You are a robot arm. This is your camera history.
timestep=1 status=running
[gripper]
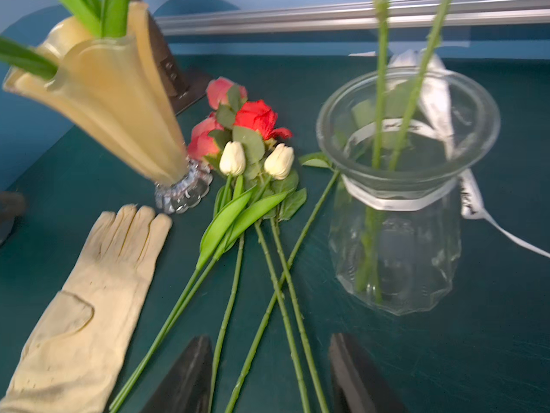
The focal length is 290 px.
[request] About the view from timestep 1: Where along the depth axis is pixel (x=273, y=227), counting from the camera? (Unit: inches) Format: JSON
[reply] {"estimate_in": 14.6}
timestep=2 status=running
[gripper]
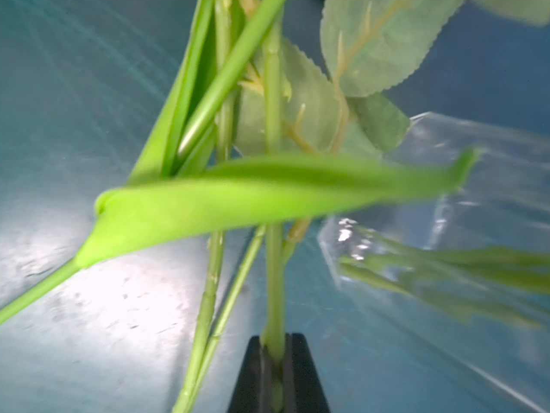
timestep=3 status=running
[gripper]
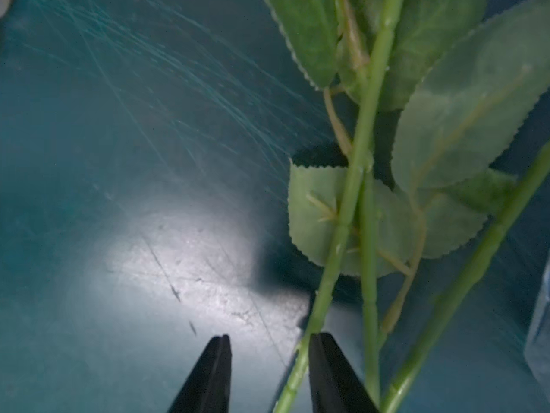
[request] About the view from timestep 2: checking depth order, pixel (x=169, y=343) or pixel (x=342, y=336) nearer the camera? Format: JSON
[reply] {"estimate": "pixel (x=169, y=343)"}
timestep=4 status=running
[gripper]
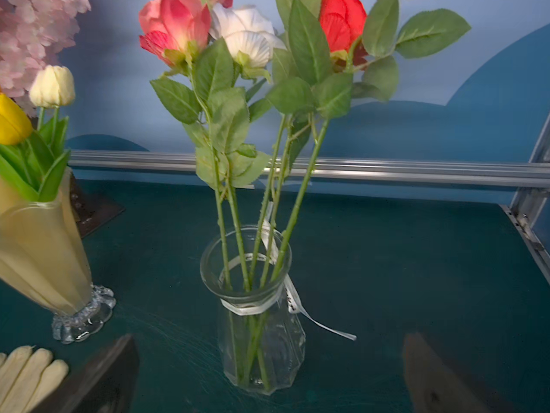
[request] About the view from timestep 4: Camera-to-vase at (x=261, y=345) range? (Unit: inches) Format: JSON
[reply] {"estimate_in": 12.8}
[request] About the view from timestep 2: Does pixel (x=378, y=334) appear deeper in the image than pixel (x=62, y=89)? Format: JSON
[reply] {"estimate": true}
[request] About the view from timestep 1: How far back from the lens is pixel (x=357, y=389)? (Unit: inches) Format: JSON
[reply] {"estimate_in": 2.9}
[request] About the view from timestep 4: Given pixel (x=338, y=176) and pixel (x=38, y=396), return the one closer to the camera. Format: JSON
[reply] {"estimate": "pixel (x=38, y=396)"}
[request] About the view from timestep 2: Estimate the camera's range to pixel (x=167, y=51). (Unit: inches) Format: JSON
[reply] {"estimate_in": 5.9}
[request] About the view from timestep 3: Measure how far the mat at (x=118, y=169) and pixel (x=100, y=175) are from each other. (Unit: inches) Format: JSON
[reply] {"estimate_in": 0.3}
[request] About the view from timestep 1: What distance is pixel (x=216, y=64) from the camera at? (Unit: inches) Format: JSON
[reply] {"estimate_in": 27.1}
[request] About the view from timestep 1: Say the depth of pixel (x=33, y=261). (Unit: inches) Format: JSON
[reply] {"estimate_in": 17.8}
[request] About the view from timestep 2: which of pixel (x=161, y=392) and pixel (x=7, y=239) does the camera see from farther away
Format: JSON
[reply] {"estimate": "pixel (x=161, y=392)"}
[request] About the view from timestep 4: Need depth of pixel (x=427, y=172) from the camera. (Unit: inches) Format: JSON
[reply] {"estimate_in": 22.3}
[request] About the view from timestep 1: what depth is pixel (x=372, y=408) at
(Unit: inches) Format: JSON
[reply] {"estimate_in": 2.6}
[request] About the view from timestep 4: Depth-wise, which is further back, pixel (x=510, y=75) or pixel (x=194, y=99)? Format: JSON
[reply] {"estimate": "pixel (x=510, y=75)"}
